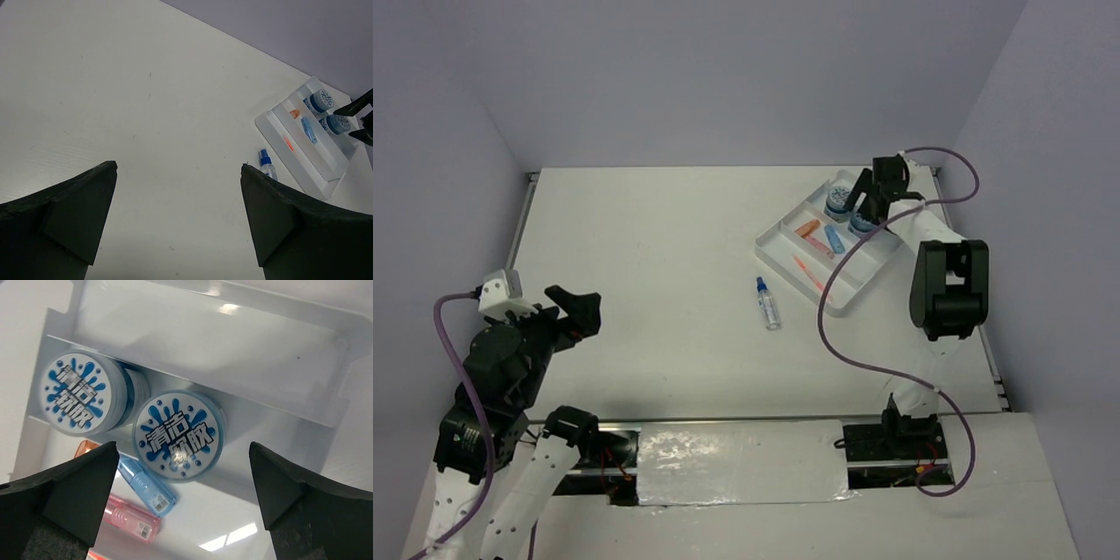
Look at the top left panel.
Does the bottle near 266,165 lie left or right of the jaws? It's right for the bottle near 266,165.
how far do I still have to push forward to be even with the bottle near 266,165 Looks like 21.6cm.
